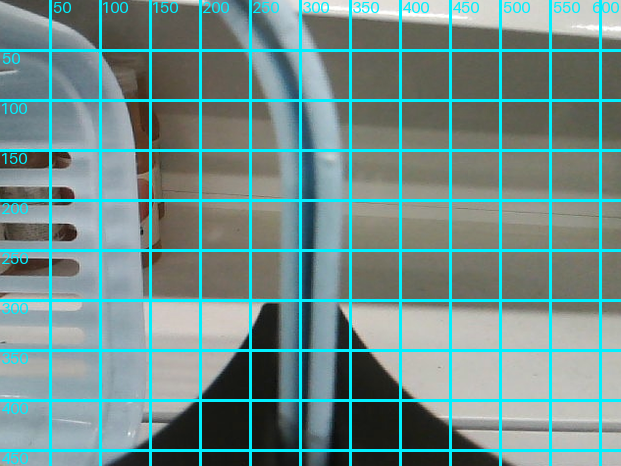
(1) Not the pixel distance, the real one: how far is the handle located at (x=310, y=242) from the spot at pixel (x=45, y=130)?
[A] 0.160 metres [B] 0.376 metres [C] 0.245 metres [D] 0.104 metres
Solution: A
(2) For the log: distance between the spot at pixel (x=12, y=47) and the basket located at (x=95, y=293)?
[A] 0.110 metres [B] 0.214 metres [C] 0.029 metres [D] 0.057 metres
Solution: A
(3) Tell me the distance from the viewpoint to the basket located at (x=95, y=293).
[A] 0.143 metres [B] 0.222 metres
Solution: B
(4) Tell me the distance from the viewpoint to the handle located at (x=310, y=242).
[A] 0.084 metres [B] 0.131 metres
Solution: A
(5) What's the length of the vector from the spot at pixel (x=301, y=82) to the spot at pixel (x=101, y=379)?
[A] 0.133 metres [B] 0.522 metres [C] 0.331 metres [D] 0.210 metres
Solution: D
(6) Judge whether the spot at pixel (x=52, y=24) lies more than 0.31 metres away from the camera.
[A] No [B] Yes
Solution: A
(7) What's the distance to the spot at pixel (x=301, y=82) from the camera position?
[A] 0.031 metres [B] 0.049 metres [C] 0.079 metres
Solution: C
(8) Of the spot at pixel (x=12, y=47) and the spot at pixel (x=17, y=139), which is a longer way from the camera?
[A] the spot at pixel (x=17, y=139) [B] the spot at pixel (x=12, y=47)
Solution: A
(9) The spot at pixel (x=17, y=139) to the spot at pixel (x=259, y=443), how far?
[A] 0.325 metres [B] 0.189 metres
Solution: B
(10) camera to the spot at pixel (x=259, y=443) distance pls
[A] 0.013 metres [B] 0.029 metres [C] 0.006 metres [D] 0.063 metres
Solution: D
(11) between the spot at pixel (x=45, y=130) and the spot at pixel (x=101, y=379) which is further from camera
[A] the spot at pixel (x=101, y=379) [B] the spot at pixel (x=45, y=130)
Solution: A
